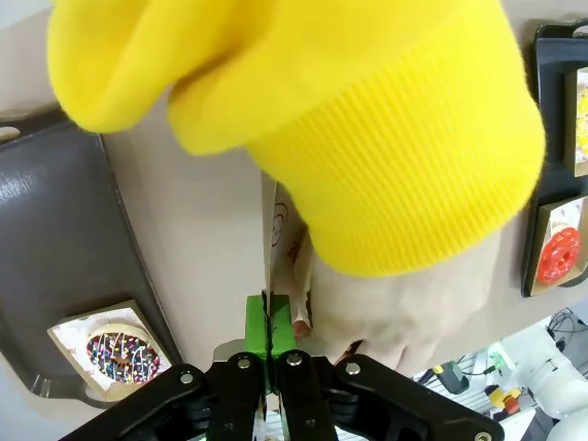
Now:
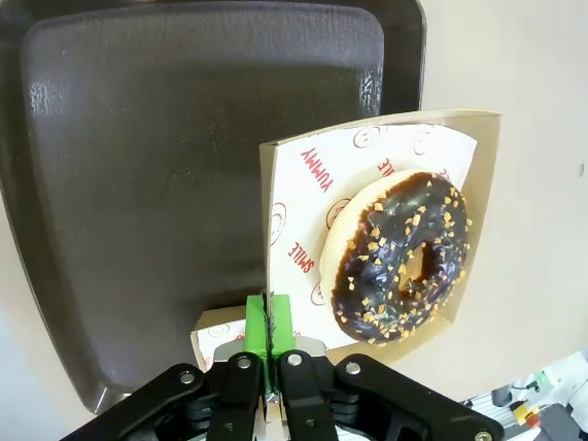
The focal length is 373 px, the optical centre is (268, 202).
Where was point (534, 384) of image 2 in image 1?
[495, 368]
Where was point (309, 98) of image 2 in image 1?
[64, 185]
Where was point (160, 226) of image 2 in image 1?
[23, 270]
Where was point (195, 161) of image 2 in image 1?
[25, 232]
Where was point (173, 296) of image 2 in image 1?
[46, 311]
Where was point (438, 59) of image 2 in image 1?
[136, 132]
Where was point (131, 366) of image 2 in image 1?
[46, 360]
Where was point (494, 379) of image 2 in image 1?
hidden
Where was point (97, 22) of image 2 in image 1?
out of view
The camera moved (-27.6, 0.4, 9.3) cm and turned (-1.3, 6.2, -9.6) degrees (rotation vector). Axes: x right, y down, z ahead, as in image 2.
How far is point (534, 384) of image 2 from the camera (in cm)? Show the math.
In image 1: (495, 368)
Lens distortion: too large to triangulate
Depth: about 67.7 cm
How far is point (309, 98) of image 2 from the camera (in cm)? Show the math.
In image 1: (64, 185)
Lens distortion: too large to triangulate
Depth: about 24.0 cm
